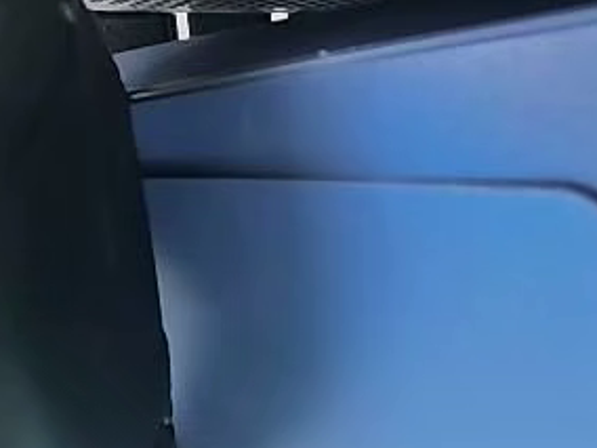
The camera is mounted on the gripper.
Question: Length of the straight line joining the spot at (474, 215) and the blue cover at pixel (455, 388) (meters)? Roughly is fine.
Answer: About 0.02 m.

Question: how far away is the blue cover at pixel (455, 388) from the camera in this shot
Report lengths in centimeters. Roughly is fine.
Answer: About 7 cm.

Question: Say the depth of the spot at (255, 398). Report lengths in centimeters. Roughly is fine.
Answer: About 8 cm.

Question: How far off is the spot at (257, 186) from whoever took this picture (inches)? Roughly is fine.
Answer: About 3 in.

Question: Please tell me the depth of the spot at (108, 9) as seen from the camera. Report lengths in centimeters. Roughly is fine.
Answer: About 8 cm.

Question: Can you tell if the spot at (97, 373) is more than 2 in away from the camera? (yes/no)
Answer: Yes.

